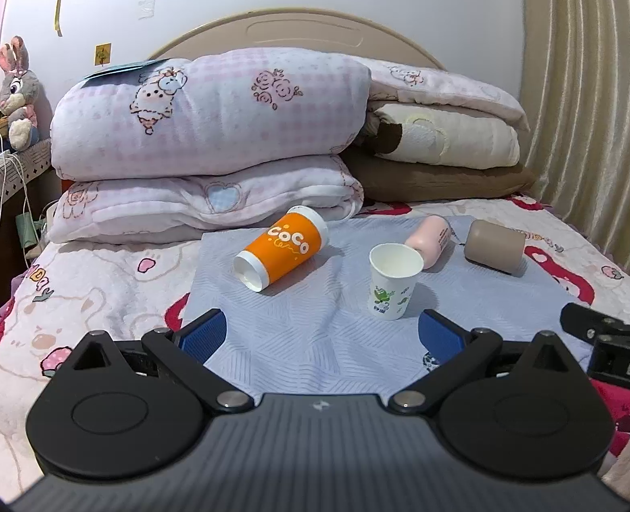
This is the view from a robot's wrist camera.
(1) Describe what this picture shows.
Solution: A black two-fingered gripper with blue pads faces a bed where several cups lie or stand on a grey-blue cloth, with folded bedding stacked behind them.
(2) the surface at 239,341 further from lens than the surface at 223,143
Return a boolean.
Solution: False
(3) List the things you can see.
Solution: An orange and white cup, a white cup with a green print, a pink cup, a taupe cup, a grey-blue cloth, folded bedding, a headboard, a curtain, a plush rabbit and a black gripper.
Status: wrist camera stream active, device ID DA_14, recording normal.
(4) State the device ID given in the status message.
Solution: DA_14
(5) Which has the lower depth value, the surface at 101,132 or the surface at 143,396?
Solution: The surface at 143,396.
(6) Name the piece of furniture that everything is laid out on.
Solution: A bed
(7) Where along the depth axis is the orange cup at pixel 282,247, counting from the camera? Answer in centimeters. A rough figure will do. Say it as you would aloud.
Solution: Forty-one centimetres.
